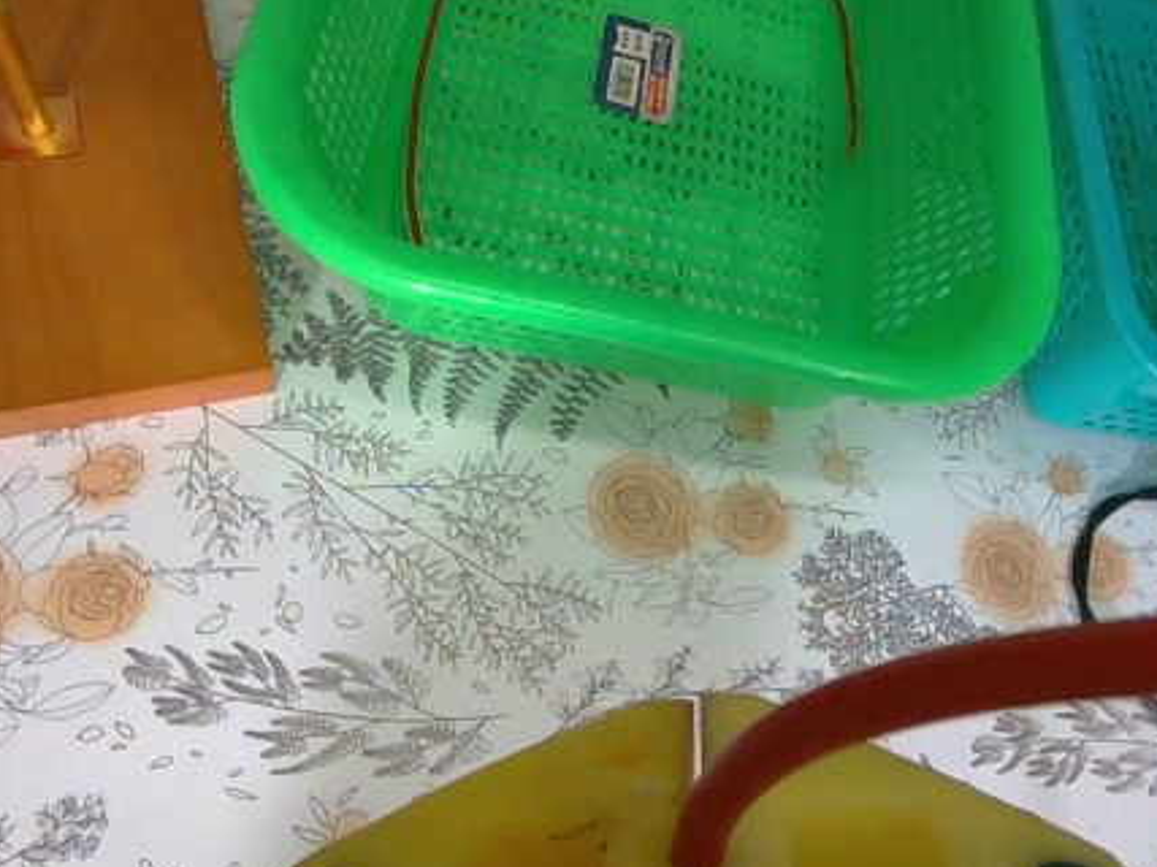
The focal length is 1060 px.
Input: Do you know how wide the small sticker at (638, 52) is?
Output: That'd be about 36 mm.
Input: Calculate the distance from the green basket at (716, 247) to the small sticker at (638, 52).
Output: I get 100 mm.
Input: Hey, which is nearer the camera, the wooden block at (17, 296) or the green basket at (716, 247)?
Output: The wooden block is closer to the camera.
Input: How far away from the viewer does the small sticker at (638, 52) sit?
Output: Maybe 465 mm.
